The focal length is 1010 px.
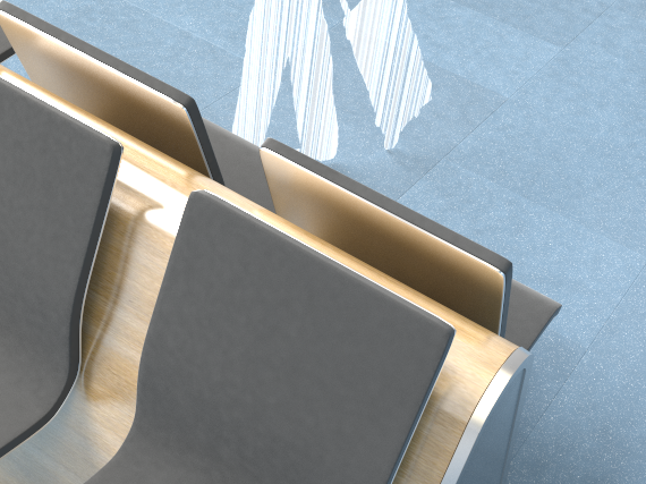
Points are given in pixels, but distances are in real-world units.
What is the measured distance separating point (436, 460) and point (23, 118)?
920mm

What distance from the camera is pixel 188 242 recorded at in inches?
64.9

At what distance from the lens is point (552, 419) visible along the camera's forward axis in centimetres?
253

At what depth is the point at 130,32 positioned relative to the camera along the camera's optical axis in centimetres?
368

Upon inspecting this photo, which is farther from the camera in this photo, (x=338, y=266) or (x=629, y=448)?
(x=629, y=448)

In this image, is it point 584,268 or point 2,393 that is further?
point 584,268

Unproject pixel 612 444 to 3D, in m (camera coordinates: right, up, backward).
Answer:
(0.73, -0.51, -2.49)

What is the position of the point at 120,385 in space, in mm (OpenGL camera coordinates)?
(-378, -269, -1884)

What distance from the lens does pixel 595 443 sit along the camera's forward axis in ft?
8.15

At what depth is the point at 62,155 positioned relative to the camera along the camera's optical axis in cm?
175

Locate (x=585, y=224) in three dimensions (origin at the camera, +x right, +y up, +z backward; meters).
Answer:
(0.83, 0.05, -3.14)

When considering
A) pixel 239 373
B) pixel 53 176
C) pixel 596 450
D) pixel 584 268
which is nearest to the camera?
pixel 239 373

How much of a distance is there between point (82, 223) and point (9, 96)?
0.26 metres

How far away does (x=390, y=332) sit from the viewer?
150cm

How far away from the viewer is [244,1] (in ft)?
12.9

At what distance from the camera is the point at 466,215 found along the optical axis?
311 cm

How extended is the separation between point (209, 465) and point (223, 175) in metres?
0.90

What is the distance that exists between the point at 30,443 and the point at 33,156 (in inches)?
24.5

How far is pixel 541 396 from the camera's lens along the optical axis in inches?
102

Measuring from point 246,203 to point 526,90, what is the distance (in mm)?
2164

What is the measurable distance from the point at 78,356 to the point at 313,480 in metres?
0.55

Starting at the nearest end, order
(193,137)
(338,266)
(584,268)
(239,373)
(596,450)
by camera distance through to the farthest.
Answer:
(338,266)
(239,373)
(193,137)
(596,450)
(584,268)

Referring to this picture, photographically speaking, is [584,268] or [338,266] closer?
[338,266]
